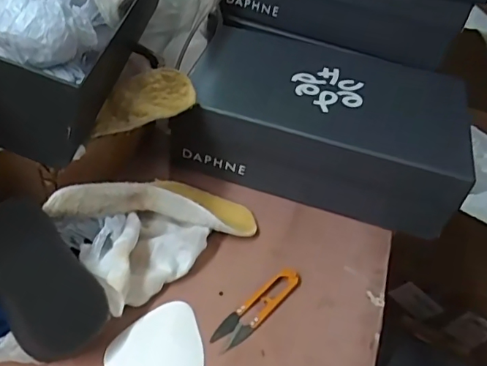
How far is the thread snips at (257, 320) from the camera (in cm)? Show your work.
Edges: (212, 343), (293, 269)
Physical span ≈ 9.8 cm
Span in pixels = √((293 − 212)² + (343 − 269)²) = 110 px
Focal length ≈ 490 px
Distance from the camera = focal length × physical span / span in pixels = 490 × 9.8 / 110 = 43.7 cm
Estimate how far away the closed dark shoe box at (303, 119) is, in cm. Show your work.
Edges: (174, 119), (469, 192)
Physical span ≈ 35.4 cm
Span in pixels = √((469 − 174)² + (192 − 119)²) = 304 px
Distance from the camera = focal length × physical span / span in pixels = 490 × 35.4 / 304 = 57.1 cm
